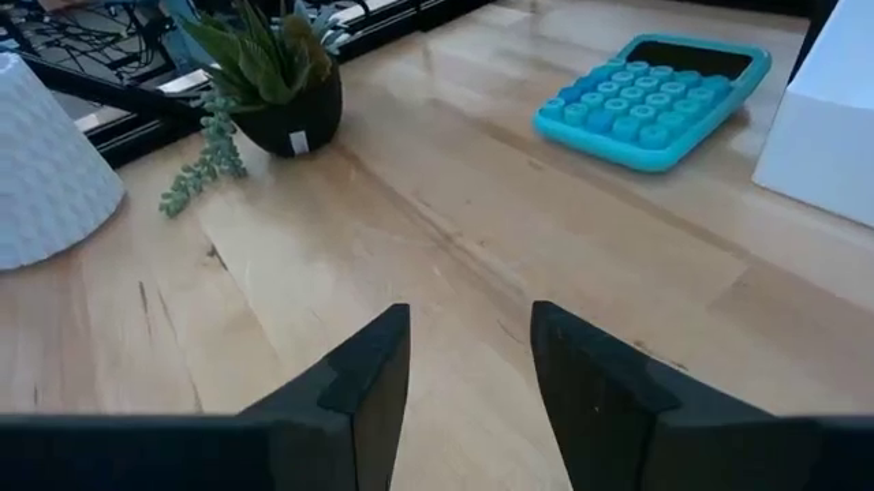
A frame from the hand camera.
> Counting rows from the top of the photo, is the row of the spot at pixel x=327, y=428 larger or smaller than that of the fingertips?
larger
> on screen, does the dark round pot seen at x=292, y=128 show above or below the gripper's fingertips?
above
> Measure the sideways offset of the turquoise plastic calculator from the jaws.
right 12.4 cm
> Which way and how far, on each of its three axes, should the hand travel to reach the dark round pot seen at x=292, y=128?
left 12.8 cm; up 1.9 cm; forward 27.0 cm
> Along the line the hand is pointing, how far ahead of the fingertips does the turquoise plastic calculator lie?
approximately 21.6 cm
